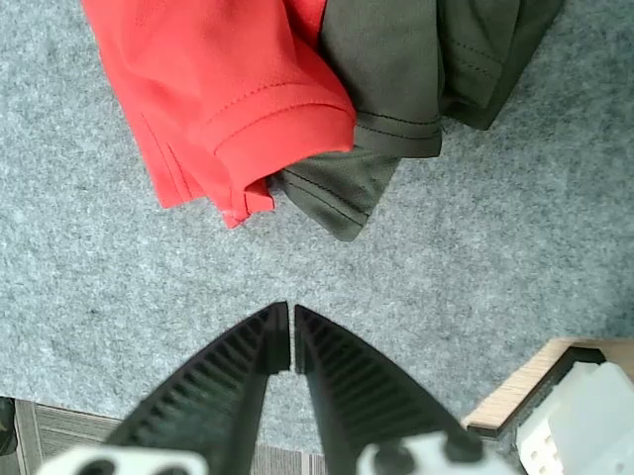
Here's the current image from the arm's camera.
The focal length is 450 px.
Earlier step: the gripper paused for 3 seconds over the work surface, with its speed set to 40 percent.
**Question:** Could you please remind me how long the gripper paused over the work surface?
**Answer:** The gripper paused for 3 seconds.

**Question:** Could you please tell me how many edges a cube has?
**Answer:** Twelve edges

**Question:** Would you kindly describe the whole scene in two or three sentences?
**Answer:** Red and dark olive fabric items with stitched hems lie bunched together at the top of a speckled grey surface. Two black ridged gripper fingers reach in from the bottom, with white parts at their base. A white object next to a black and light wood-coloured piece is at the lower right, and some greyish wood grain shows at the lower left.

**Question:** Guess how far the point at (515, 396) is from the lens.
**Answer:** Close to 23.4 centimetres.

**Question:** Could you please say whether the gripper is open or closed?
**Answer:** Almost fully closed

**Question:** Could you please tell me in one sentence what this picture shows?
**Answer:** A black gripper is held above a grey felt-like surface where a red fabric item and a dark olive one lie together.

